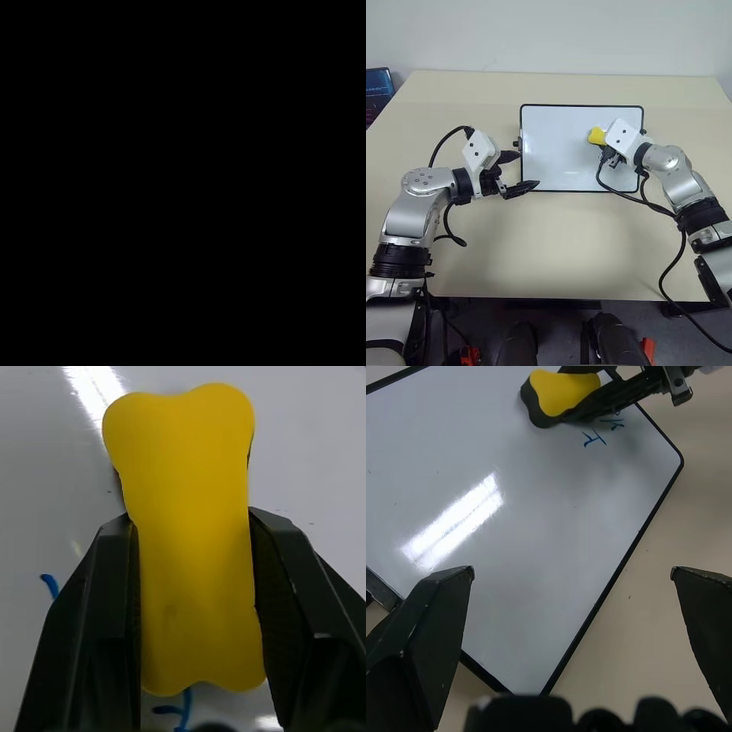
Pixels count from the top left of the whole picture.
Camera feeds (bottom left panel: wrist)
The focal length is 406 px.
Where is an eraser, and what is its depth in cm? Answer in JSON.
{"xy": [187, 542], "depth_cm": 8.9}
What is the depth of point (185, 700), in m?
0.107
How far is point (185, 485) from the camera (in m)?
0.091
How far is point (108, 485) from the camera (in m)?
0.121
